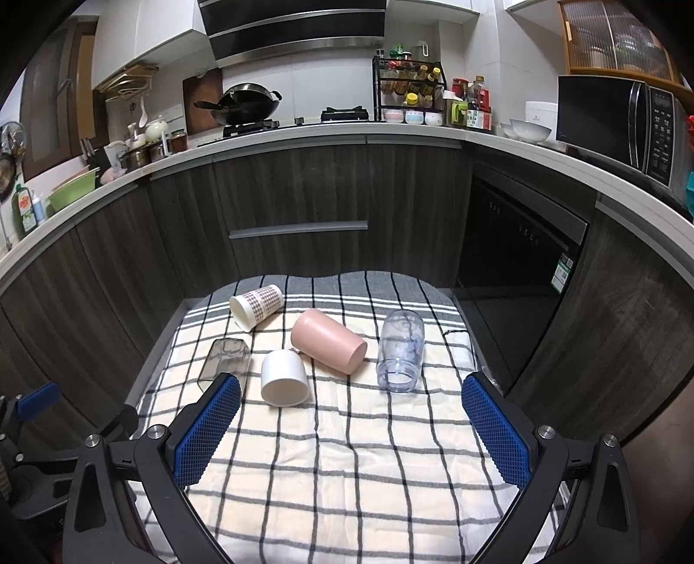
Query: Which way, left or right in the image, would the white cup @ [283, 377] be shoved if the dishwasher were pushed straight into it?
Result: Left.
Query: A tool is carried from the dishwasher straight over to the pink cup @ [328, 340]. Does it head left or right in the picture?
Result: Left.
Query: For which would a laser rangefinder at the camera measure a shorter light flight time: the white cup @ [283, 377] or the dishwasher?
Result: The white cup.
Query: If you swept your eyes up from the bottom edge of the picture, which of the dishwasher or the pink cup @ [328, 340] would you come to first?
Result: The pink cup.
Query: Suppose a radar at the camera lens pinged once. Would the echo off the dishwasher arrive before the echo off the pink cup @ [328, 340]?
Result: No.
